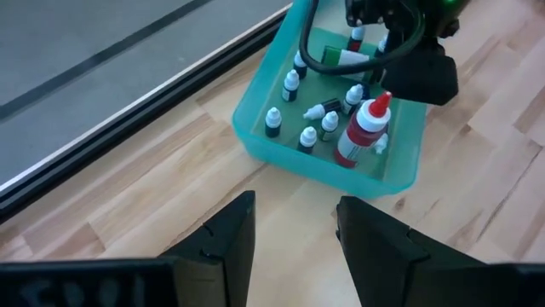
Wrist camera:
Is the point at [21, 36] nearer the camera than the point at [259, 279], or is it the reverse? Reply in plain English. It's the point at [259, 279].
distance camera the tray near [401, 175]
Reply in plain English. 28.1cm from the camera.
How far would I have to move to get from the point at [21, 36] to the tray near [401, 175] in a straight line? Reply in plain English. 206.8cm
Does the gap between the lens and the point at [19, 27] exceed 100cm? Yes.
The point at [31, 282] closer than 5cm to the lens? Yes.
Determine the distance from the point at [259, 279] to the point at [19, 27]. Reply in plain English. Looks like 206.6cm.
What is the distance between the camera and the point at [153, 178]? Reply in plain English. Close to 31.6cm.
